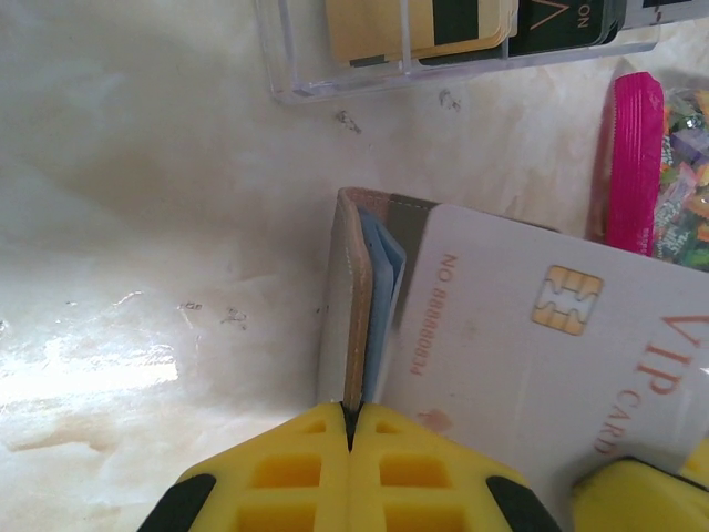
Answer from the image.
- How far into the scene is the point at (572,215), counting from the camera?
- About 26.8 centimetres from the camera.
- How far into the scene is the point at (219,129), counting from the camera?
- About 13.5 centimetres from the camera.
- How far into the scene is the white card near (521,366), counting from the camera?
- About 8.1 centimetres from the camera.
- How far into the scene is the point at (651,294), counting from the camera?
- About 7.1 centimetres from the camera.
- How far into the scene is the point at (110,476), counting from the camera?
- About 14.3 centimetres from the camera.
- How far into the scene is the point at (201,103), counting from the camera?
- About 13.0 centimetres from the camera.
